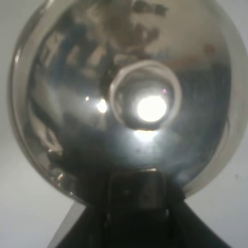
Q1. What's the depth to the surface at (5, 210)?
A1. Around 292 mm.

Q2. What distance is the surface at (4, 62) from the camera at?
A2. 198 mm.

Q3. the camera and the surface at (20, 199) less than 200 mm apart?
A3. Nope

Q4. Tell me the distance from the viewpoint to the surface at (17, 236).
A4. I'd say 335 mm.

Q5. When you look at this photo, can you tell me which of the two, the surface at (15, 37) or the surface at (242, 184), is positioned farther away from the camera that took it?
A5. The surface at (242, 184).

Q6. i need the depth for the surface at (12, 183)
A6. 276 mm or so.

